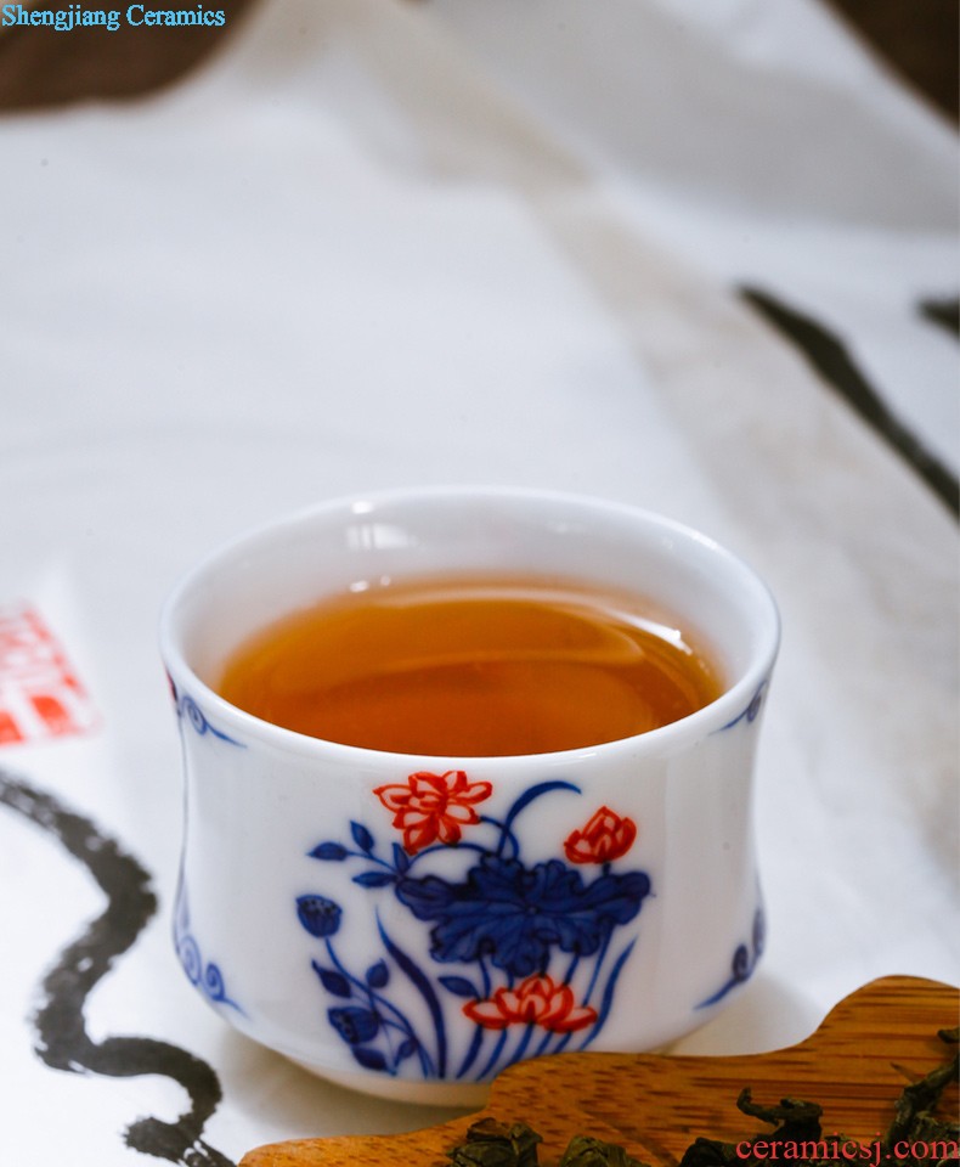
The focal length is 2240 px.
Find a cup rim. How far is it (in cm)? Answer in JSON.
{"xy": [504, 762], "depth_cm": 22.3}
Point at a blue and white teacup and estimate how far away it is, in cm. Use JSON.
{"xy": [468, 847], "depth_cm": 22.6}
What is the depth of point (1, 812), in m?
0.308
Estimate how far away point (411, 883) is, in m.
0.228
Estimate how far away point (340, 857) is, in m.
0.229
